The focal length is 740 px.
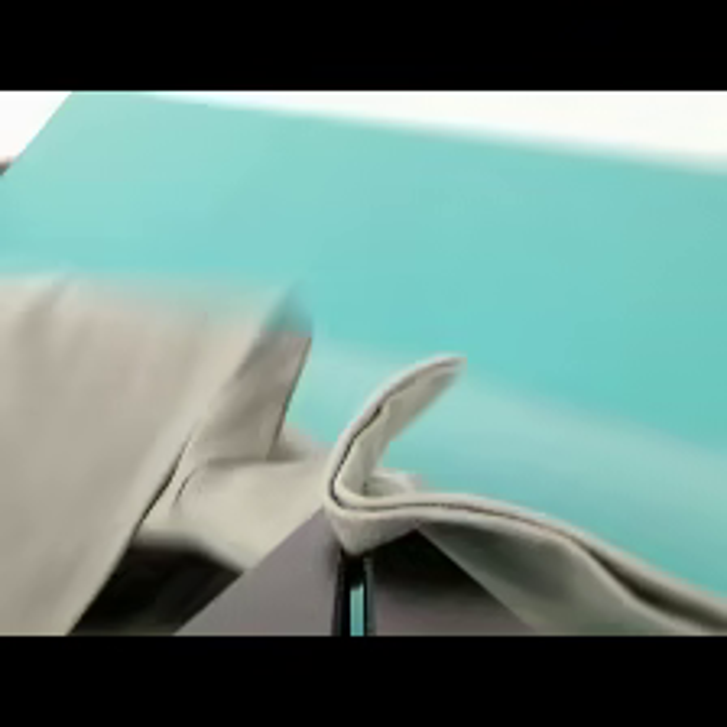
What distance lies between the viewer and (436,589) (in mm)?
119

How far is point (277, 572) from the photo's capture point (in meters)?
0.124

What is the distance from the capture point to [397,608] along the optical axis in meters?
0.116

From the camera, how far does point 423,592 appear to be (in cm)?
11.8

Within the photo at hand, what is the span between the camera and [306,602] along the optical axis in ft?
0.371

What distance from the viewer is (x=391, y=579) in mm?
123

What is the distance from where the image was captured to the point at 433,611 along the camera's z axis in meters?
0.112

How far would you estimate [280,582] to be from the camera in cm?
11.9
